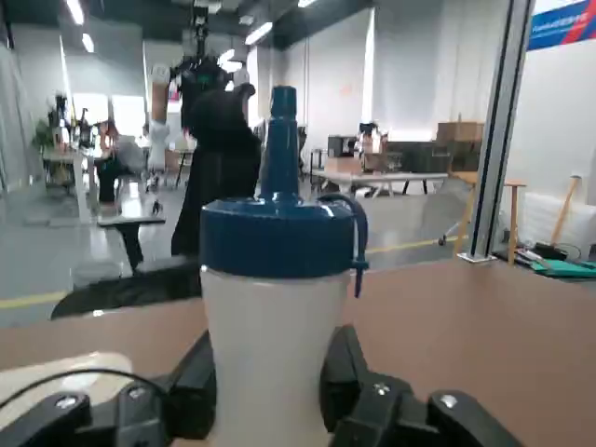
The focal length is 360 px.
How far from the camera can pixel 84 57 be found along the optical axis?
5.287 m

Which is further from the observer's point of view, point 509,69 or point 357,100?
point 357,100

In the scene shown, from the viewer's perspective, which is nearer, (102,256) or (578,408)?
(578,408)

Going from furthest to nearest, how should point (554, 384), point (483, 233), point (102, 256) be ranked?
point (102, 256), point (483, 233), point (554, 384)

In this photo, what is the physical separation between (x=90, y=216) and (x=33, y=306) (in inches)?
86.42

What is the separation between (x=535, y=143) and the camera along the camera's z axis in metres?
3.199

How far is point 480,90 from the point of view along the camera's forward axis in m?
3.906

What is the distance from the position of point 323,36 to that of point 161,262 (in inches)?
228.26

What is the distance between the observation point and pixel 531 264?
2.738 meters

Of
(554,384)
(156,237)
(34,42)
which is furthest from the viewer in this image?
(34,42)

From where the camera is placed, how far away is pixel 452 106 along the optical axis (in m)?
4.251

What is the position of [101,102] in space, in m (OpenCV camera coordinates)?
(-3.094, -1.928, 5.532)

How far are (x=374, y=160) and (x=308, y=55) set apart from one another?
14.000 ft

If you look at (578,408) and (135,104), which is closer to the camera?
(578,408)

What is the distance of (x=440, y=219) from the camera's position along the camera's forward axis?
314.0cm

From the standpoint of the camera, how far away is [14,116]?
4.744 m

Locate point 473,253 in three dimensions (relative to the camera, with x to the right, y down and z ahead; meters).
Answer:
(0.374, 0.057, 0.776)

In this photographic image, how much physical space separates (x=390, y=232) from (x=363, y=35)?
3.773m

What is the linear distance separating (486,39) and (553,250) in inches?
92.89

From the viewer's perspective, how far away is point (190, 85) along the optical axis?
5.792 ft

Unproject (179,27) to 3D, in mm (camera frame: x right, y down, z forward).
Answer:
(-1943, -3197, 5710)

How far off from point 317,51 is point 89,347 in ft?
20.531

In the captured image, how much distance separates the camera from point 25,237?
3.413m
